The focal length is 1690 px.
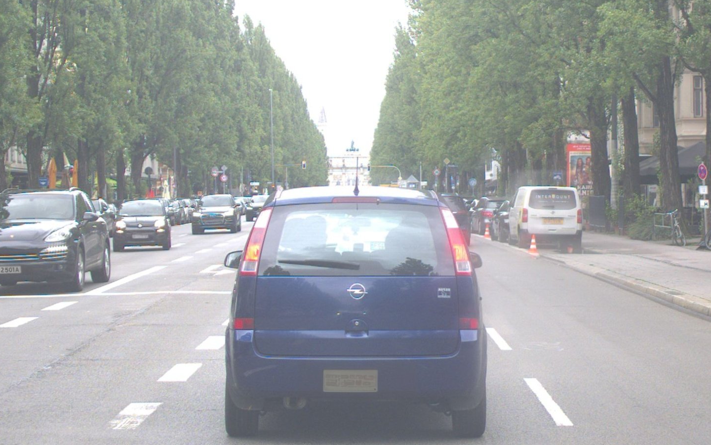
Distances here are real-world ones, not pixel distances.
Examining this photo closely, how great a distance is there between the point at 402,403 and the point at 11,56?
60.8 metres

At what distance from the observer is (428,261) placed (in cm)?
1015

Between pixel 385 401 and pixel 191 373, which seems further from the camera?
pixel 191 373

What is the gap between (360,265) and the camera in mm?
10492

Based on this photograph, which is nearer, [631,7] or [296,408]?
[296,408]

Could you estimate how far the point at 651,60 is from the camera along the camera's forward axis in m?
47.1

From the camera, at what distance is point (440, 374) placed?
32.6 ft

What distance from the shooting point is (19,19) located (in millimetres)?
66964

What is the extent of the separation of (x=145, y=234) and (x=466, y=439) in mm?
38579

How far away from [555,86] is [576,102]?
22.1ft

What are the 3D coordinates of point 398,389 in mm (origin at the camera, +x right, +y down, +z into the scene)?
(251, 976, 9952)

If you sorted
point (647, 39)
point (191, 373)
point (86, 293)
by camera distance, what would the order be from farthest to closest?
point (647, 39)
point (86, 293)
point (191, 373)

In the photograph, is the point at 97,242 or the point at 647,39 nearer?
the point at 97,242

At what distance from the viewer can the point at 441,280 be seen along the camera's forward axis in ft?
33.1

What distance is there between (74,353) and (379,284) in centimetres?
771

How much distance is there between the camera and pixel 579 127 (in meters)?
72.8

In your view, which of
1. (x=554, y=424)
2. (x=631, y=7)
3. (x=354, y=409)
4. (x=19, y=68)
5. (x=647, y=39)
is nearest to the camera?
(x=354, y=409)

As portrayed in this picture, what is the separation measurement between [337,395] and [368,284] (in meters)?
0.67

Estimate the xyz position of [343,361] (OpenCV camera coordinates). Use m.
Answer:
(-0.07, 0.81, 9.97)

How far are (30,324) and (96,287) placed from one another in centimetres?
717

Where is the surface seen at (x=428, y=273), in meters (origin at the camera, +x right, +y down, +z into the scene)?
(0.43, 0.30, 9.99)

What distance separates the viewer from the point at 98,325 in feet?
66.5

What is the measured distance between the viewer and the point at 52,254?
27.1 meters
